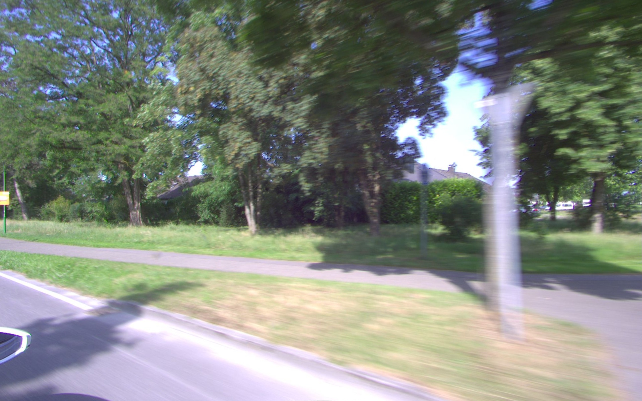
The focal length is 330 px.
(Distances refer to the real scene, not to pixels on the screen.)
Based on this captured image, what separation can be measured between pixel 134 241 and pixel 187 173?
3.88 metres

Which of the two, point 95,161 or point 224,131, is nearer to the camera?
point 224,131

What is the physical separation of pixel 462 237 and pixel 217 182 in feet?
57.8

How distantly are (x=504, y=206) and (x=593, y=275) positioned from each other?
5.74 metres

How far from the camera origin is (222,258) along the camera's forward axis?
10.3m

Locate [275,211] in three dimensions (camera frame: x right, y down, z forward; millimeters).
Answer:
(-3161, 291, 22452)

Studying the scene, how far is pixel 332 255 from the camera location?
1028cm

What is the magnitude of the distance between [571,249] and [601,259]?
74 cm

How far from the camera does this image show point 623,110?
9.62 metres

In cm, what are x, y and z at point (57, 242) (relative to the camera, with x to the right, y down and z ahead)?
(-1284, 170, 1598)

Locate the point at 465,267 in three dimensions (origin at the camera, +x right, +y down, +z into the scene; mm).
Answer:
(3486, 1416, 7943)

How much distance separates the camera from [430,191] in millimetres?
25331

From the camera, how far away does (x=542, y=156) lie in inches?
595

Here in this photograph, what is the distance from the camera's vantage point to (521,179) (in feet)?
46.8

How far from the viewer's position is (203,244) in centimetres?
1328

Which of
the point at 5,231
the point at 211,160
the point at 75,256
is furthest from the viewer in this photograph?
the point at 5,231

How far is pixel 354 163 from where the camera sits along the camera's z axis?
28.5 feet

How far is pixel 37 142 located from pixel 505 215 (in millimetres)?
23559

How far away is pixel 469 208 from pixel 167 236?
1290cm

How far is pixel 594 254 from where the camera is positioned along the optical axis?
8.68 meters

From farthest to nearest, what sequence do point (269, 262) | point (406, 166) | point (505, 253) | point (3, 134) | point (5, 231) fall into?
1. point (5, 231)
2. point (3, 134)
3. point (269, 262)
4. point (406, 166)
5. point (505, 253)

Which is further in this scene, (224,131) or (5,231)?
(5,231)

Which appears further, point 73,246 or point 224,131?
point 73,246
